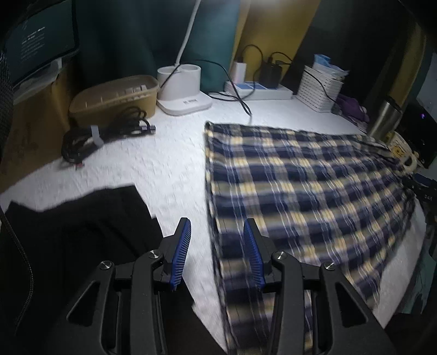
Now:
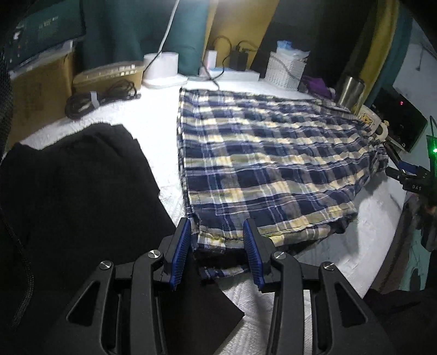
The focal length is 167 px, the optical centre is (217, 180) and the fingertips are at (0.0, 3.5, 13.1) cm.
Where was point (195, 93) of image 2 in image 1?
[226, 132]
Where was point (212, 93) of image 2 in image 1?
[246, 131]
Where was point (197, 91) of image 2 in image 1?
[227, 128]
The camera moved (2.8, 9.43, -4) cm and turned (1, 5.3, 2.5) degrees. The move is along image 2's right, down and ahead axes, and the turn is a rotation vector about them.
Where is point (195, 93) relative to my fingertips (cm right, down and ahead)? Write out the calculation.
Same point in image 1: (226, 132)
Lens distortion: too large to triangulate
Depth by eye: about 27.6 cm
Right of the camera: about -4.0 cm
Down from the camera: about -16.1 cm
Offset = (right, down, depth) - fingertips = (-4.0, -16.1, 27.6) - (0.0, 3.5, 13.1) = (-4.0, -19.6, 14.5) cm
Would the fingertips close on that exact spot? no
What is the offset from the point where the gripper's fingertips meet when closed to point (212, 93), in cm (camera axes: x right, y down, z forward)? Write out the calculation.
Same point in image 1: (246, 131)
Lens distortion: too large to triangulate
Depth by eye: about 28.6 cm
Right of the camera: about -1.0 cm
Down from the camera: about -16.5 cm
Offset = (right, down, depth) - fingertips = (-1.0, -16.5, 28.6) - (0.0, 3.5, 13.1) = (-1.0, -20.0, 15.5) cm
Would the fingertips close on that exact spot? no
